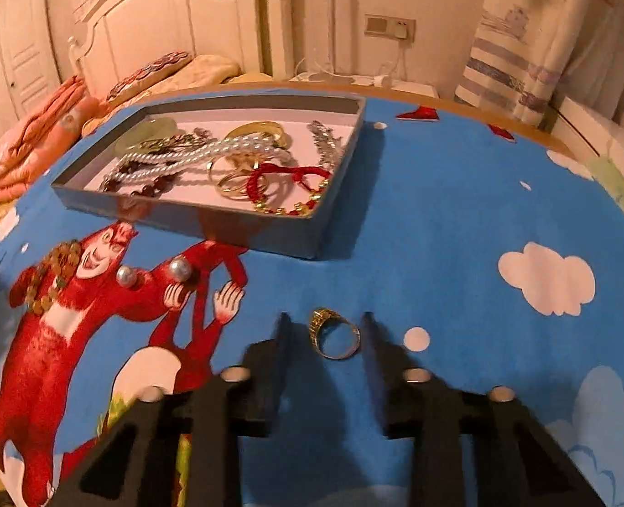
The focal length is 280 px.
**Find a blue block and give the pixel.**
no blue block visible

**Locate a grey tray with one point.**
(187, 219)

